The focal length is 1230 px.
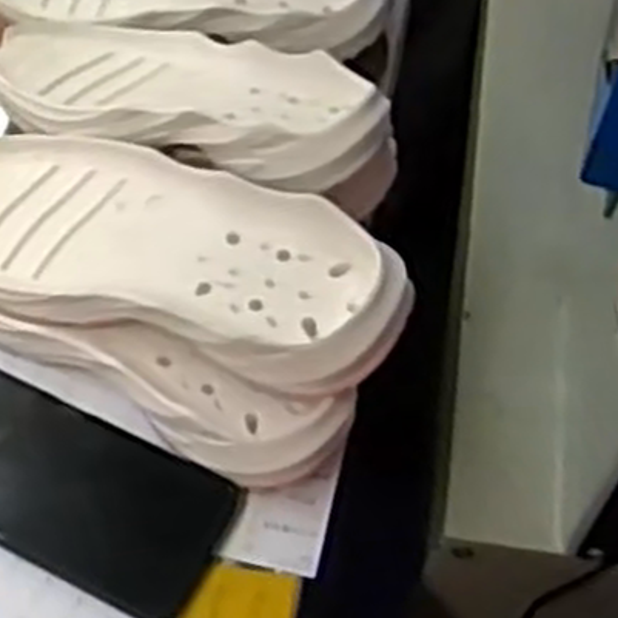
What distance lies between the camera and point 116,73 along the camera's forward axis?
678 mm

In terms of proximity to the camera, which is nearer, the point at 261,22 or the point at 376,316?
the point at 376,316

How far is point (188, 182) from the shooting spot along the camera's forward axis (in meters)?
0.61

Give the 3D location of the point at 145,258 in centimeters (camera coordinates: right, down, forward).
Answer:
(-7.9, -2.5, 59.4)

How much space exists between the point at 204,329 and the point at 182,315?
0.47 inches

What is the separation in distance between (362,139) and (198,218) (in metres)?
0.09

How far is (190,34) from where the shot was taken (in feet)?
2.24

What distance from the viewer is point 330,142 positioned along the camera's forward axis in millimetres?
597

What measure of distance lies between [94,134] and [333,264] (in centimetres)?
16.3

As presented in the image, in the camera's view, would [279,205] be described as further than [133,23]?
No

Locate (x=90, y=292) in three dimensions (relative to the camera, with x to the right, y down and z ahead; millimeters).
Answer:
(-104, -8, 581)

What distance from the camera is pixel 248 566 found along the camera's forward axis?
0.57 metres

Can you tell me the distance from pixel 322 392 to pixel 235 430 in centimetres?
4.7

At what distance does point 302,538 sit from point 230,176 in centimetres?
17.7

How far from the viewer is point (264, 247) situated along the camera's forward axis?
58.2 cm

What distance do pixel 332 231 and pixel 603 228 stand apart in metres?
0.18

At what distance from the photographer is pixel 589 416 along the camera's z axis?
25.95 inches

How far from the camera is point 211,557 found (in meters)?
0.57

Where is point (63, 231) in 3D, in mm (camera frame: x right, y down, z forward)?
(-124, -39, 618)

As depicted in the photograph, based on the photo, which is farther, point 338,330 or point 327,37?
point 327,37

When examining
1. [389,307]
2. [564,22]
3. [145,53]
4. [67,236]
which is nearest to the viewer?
[389,307]

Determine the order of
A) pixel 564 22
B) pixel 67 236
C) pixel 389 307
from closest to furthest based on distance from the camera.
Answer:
1. pixel 389 307
2. pixel 67 236
3. pixel 564 22

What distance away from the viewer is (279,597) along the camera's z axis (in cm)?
55.4
